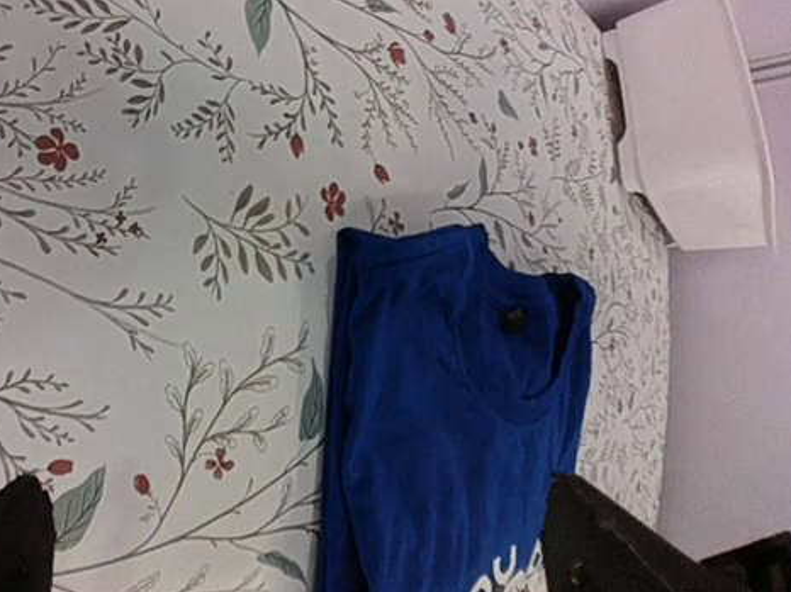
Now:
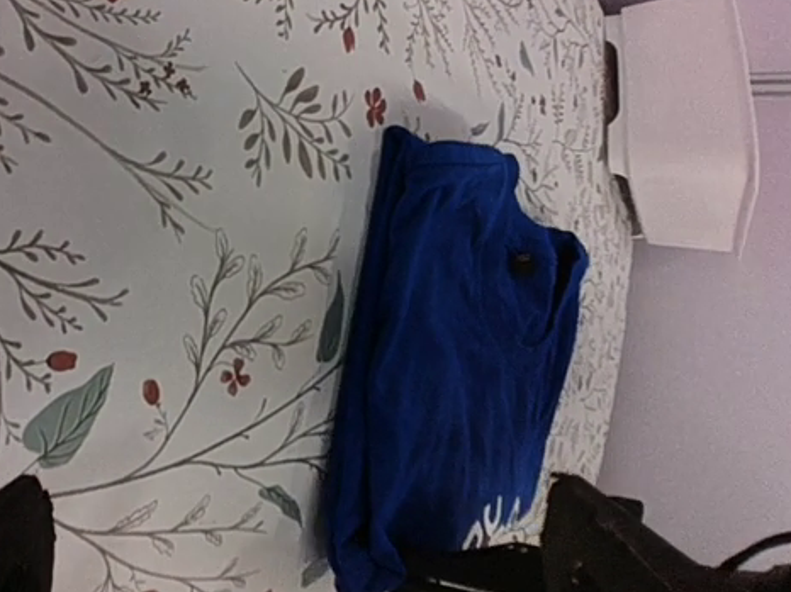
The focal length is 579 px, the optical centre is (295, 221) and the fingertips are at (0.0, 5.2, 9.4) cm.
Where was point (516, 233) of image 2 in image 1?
[504, 293]
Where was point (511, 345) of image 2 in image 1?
[508, 403]
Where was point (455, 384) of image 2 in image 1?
[443, 454]
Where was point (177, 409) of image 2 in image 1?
[167, 496]
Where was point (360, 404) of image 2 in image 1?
[338, 489]
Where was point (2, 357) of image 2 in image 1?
[11, 468]
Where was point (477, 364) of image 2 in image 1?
[468, 431]
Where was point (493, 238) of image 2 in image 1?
[469, 310]
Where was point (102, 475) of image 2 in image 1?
[107, 554]
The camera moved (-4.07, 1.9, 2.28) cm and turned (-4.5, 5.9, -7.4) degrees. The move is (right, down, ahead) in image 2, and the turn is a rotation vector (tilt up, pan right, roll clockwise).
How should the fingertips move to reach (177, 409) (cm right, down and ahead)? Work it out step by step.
In image 1: (167, 496)
Lens distortion: too large to triangulate
Depth ≈ 16.5 cm
Right of the camera ≈ -3.6 cm
Down from the camera ≈ 5.6 cm
From the fingertips = (right, down, depth) - fingertips = (-3.6, 5.6, 16.5) - (0.0, 5.2, 9.4) = (-3.6, 0.4, 7.1) cm
Would closing now pinch that exact spot? no
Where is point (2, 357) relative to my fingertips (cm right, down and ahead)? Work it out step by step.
In image 1: (11, 468)
Lens distortion: too large to triangulate
Depth ≈ 12.5 cm
Right of the camera ≈ -7.1 cm
Down from the camera ≈ 3.3 cm
From the fingertips = (right, down, depth) - fingertips = (-7.1, 3.3, 12.5) - (0.0, 5.2, 9.4) = (-7.1, -1.9, 3.1) cm
Would closing now pinch that exact spot? no
